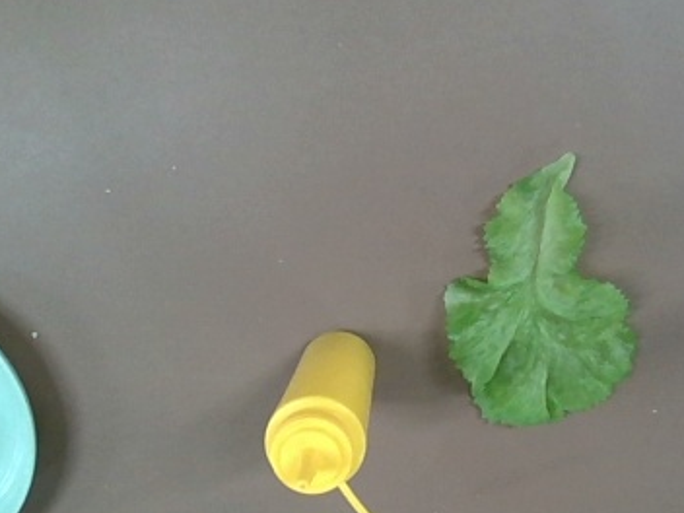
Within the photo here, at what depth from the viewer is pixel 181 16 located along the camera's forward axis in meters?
0.46

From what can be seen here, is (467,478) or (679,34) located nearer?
(679,34)

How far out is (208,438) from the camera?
0.50m

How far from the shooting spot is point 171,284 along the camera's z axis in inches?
19.07

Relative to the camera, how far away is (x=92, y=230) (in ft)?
1.58

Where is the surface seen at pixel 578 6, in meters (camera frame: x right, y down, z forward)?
(0.137, -0.144, 0.438)

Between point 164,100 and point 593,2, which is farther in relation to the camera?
point 164,100

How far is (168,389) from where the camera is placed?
0.50 meters

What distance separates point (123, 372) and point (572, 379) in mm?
290

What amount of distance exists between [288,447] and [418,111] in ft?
0.72

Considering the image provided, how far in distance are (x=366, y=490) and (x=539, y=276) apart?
18.5 centimetres

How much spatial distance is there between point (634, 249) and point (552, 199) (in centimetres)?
6.6

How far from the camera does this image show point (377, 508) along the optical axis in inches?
19.65

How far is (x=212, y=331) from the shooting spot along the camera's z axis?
1.599 ft

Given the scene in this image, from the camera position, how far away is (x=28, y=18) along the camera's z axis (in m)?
0.47

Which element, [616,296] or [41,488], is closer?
[616,296]

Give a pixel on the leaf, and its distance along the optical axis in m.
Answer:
(541, 304), 0.457 m

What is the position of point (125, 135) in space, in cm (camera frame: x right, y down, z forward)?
(-12.7, -7.1, 47.2)
